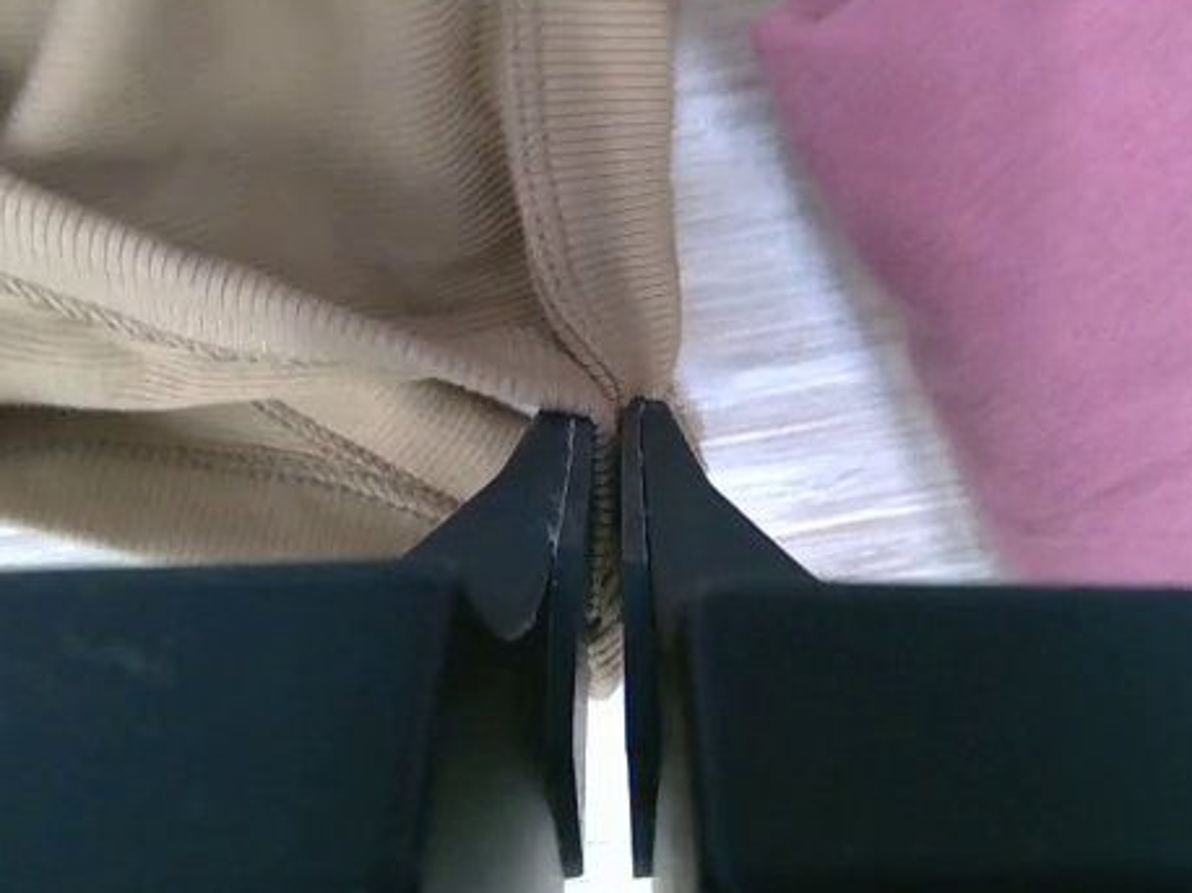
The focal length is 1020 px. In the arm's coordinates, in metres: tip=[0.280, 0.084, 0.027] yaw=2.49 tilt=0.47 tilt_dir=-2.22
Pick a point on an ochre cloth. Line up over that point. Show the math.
Ochre cloth: pixel (235, 1)
Where the gripper would land: (609, 421)
Error right in the image: about -0.050 m
Error up in the image: about 0.059 m
Image right, in the arm's axes = (cos(yaw), sin(yaw)) = (cos(2.49), sin(2.49)) = (-0.795, 0.606)
Image up, in the arm's axes = (-sin(yaw), cos(yaw)) = (-0.606, -0.795)
Move = error right * image right + error up * image up = -0.050 * (-0.795, 0.606) + 0.059 * (-0.606, -0.795) = (0.004, -0.077) m
New position = tip + move = (0.280, 0.084) + (0.004, -0.077) = (0.284, 0.007) m
Distance to move = sqrt(0.004^2 + (-0.077)^2) = 0.077 m
Lined up already (within 0.02 m)? 0.077 >= 0.02, so no
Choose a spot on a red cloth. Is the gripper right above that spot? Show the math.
Red cloth: pixel (1120, 79)
Where the gripper would land: (609, 421)
Error right in the image: about 0.048 m
Error up in the image: about 0.057 m
Image right, in the arm's axes = (cos(yaw), sin(yaw)) = (cos(2.49), sin(2.49)) = (-0.795, 0.606)
Image up, in the arm's axes = (-sin(yaw), cos(yaw)) = (-0.606, -0.795)
Move = error right * image right + error up * image up = 0.048 * (-0.795, 0.606) + 0.057 * (-0.606, -0.795) = (-0.073, -0.016) m
New position = tip + move = (0.280, 0.084) + (-0.073, -0.016) = (0.207, 0.068) m
Distance to move = sqrt((-0.073)^2 + (-0.016)^2) = 0.075 m
Lined up (within 0.02 m)? 0.075 >= 0.02, so no
